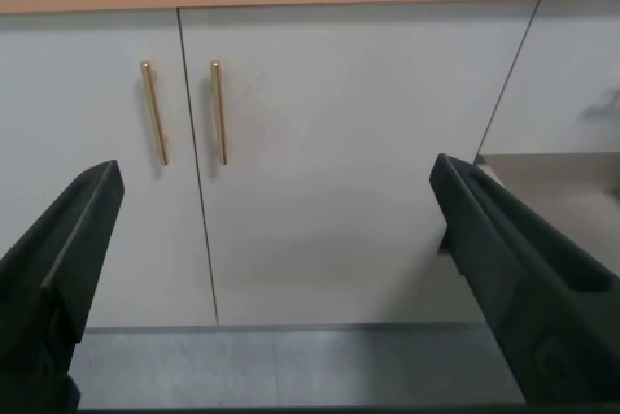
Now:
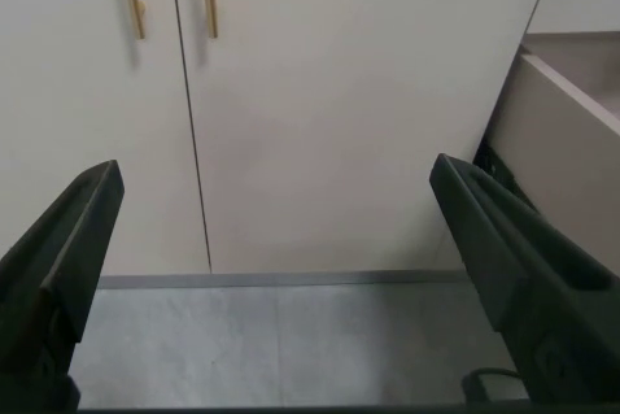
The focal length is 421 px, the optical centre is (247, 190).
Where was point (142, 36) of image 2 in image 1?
[165, 162]
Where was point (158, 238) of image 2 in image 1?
[173, 298]
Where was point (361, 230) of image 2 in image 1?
[348, 292]
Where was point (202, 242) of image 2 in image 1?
[211, 301]
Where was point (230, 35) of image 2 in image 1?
[237, 158]
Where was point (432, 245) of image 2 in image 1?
[411, 303]
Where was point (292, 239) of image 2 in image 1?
[288, 298]
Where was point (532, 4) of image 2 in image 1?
[485, 132]
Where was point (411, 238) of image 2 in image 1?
[392, 297]
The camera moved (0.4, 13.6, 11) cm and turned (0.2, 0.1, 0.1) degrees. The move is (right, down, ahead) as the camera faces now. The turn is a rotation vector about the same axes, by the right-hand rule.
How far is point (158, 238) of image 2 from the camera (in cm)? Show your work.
In image 1: (173, 298)
Lens distortion: small
With the camera's turn undone = (173, 298) rotated by (-0.2, -0.1, -0.1) degrees = (172, 300)
Shift in y = 300 - 238 = 62 px
Pixels from centre = 300 - 190 = 110 px
Depth = (focal length · move down - pixels from centre · move ahead) / shift = (421 · 13.6 - 110 · 11) / 62 = (5725.6 - 1210) / 62 = 4515.6 / 62 = 72.8 cm
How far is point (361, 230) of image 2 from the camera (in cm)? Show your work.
In image 1: (348, 292)
Lens distortion: small
With the camera's turn undone = (348, 292) rotated by (-0.2, -0.1, -0.1) degrees = (347, 293)
Shift in y = 293 - 230 = 63 px
Pixels from centre = 293 - 190 = 103 px
Depth = (focal length · move down - pixels from centre · move ahead) / shift = (421 · 13.6 - 103 · 11) / 63 = (5725.6 - 1133) / 63 = 4592.6 / 63 = 72.9 cm
